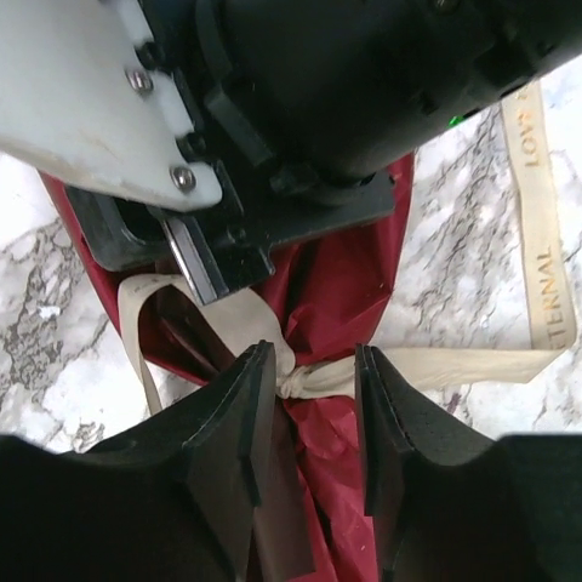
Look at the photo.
Does the gripper lie to the right of the beige ribbon at (x=241, y=318) in the frame?
Yes

Is the gripper's alignment error with respect to the maroon wrap at (x=327, y=291) more than 4 centimeters?
No

Does 3.7 centimeters of forward motion overshoot the maroon wrap at (x=327, y=291), in terms of where the gripper's fingertips end up?
No

Is advancing the gripper 2 centimeters too little to take its fingertips up to the beige ribbon at (x=241, y=318)?
Yes

